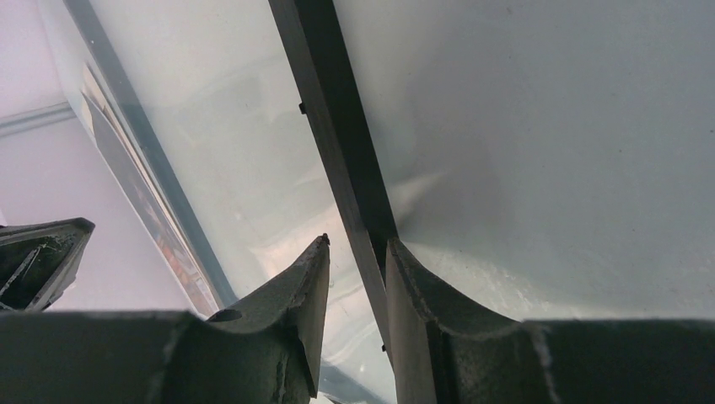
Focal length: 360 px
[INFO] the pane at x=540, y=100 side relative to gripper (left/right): right
